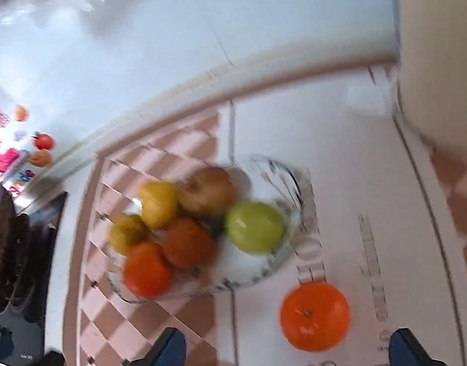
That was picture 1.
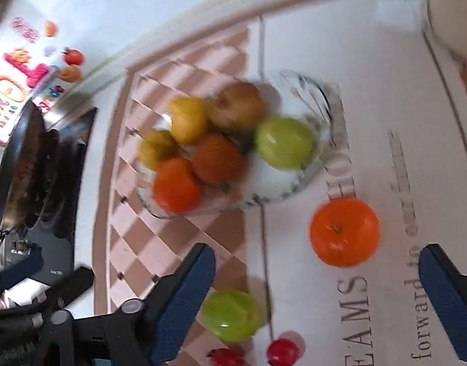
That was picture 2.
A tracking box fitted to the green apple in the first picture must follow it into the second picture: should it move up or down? Up
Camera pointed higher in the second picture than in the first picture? No
